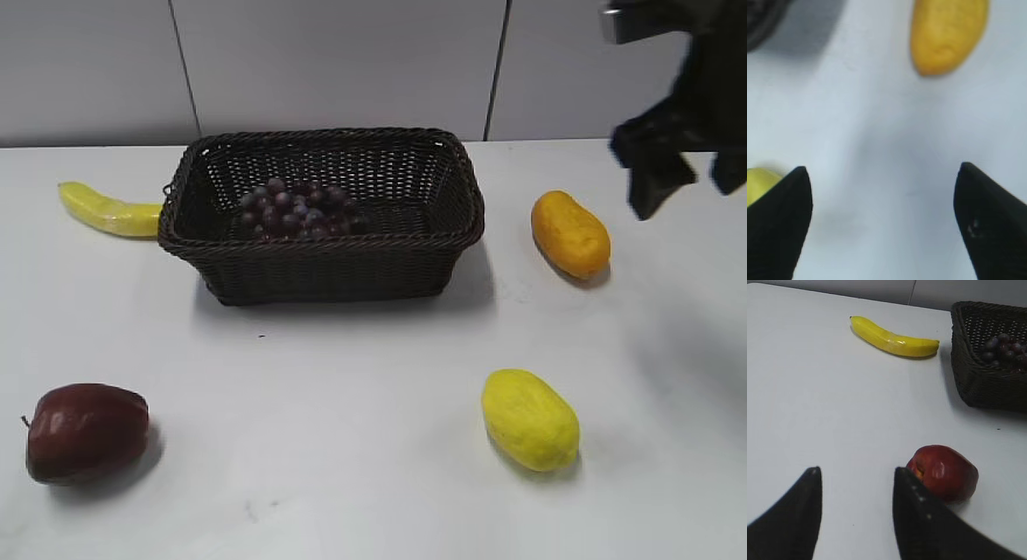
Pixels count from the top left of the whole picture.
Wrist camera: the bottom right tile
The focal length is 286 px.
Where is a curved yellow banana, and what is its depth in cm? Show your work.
Position in the image: (893, 336)
Opposite edges: (851, 327), (936, 353)
Span in pixels = sqrt((936 - 851)^2 + (353 - 327)^2) = 89 px
Physical span: about 16.4 cm
Depth = focal length * physical span / span in pixels = 286 * 16.4 / 89 = 52.7 cm
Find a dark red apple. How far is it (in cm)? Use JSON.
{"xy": [943, 472], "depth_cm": 30.0}
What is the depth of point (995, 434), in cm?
41.6
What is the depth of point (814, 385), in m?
0.456
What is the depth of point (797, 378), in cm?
46.2
